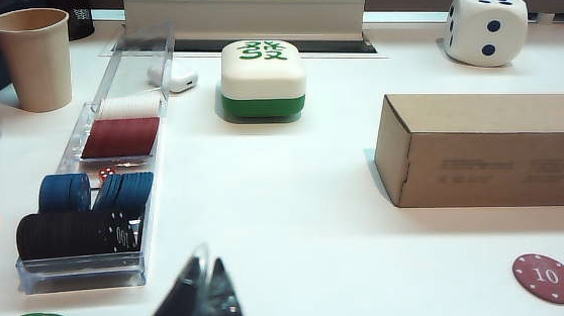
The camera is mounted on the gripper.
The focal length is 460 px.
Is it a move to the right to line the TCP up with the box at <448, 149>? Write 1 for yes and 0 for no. 1
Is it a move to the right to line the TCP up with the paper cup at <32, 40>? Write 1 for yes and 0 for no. 0
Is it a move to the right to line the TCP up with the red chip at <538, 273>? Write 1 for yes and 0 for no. 1
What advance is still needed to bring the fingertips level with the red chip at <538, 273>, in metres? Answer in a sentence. Counting only the direction the gripper points, the red chip at <538, 273> is ahead of the jaw tips by 0.143 metres.
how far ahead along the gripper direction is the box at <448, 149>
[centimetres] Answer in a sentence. In the pointing direction, the distance still to close between the jaws and the box at <448, 149> is 21.2 centimetres.
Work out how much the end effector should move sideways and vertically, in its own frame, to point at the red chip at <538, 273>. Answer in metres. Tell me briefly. Go 0.197 metres to the right and 0.170 metres down.
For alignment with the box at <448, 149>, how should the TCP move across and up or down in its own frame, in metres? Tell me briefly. You'd move 0.153 metres to the right and 0.121 metres down.
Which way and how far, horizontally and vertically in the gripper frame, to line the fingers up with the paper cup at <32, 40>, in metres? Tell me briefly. You'd move 0.202 metres to the left and 0.091 metres down.
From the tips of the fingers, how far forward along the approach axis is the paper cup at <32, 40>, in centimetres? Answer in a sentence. The axial distance from the jaws to the paper cup at <32, 40> is 34.5 centimetres.
